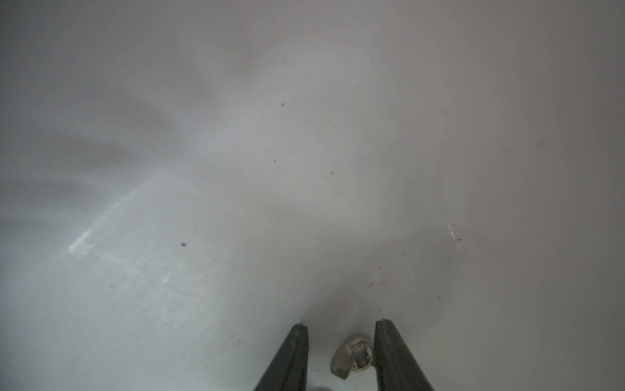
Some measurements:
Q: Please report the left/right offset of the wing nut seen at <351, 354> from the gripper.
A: 1.0cm to the right to line up with the wing nut seen at <351, 354>.
